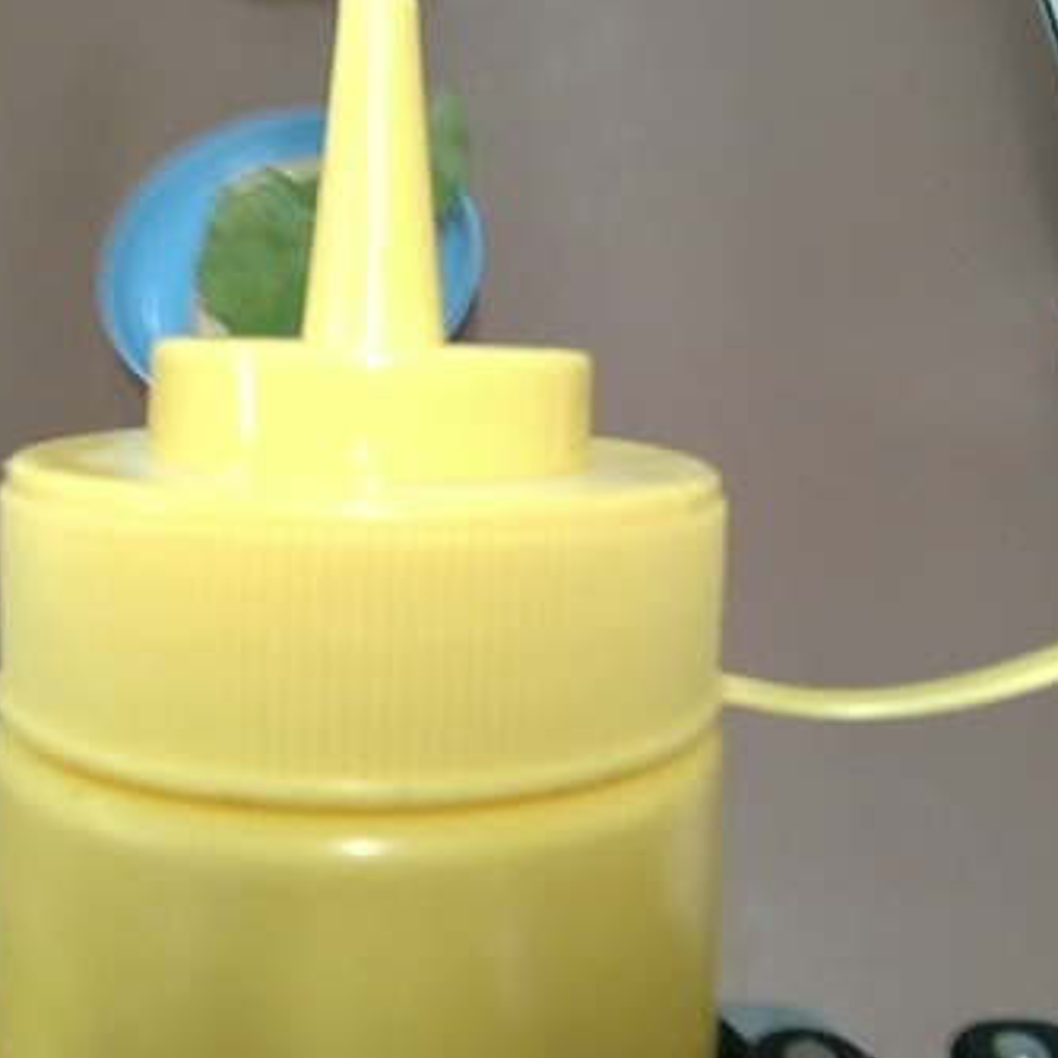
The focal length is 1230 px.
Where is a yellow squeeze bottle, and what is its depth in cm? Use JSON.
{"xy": [359, 758], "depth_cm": 7.8}
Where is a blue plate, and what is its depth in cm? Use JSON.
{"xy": [163, 223], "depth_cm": 66.4}
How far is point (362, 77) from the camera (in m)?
0.10
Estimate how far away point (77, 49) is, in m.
0.75
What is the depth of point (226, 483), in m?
0.08
